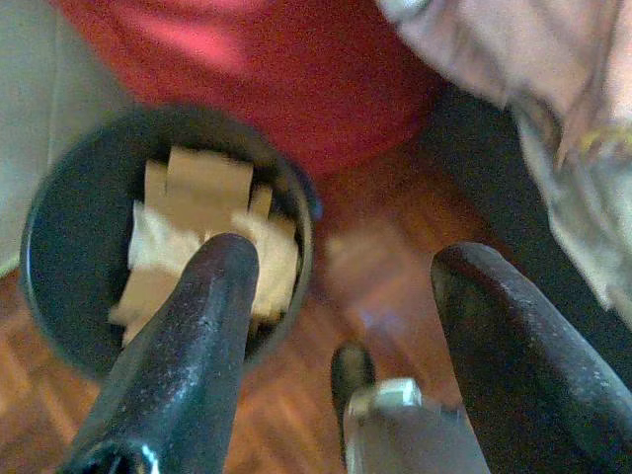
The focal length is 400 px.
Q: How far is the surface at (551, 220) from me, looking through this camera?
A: 44.8 cm.
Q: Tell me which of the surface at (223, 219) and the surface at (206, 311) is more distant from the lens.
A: The surface at (223, 219).
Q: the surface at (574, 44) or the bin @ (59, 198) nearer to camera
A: The surface at (574, 44).
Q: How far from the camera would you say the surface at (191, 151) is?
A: 46.1 cm.
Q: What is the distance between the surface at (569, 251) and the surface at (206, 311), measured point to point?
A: 49.8 cm.
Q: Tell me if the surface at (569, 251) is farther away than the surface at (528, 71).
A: Yes.
